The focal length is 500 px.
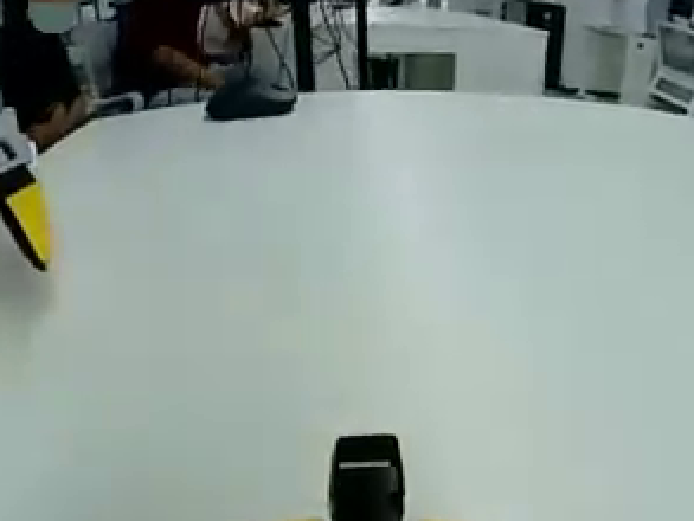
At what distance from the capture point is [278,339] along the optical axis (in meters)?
0.19

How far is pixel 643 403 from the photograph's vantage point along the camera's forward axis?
150mm

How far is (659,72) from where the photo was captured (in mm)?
2622

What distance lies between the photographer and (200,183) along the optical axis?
349 mm

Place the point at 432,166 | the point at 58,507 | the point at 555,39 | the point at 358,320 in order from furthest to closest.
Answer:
the point at 555,39 → the point at 432,166 → the point at 358,320 → the point at 58,507

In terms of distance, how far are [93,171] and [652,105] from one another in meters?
3.37

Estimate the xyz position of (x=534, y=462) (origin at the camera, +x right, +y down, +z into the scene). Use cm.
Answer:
(5.7, 6.1, 13.5)

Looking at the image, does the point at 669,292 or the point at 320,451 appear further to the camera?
the point at 669,292

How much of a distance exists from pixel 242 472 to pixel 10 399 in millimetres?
113

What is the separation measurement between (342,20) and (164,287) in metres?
1.77

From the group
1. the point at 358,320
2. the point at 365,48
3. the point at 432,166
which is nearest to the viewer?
the point at 358,320

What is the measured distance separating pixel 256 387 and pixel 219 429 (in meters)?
0.02

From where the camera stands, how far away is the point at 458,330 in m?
0.19

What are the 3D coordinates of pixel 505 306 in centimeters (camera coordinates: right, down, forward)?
(6.8, 1.9, 20.5)

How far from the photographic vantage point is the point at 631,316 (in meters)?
0.19

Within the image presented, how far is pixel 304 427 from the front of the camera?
0.15 m

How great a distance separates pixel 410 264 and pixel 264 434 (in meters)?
0.12

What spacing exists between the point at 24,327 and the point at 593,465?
0.824 feet

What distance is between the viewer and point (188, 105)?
23.87 inches

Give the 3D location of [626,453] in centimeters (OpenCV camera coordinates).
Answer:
(8.9, 6.0, 13.3)

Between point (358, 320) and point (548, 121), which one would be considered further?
point (548, 121)

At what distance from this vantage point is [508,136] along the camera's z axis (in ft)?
1.40

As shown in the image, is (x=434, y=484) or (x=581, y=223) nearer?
(x=434, y=484)
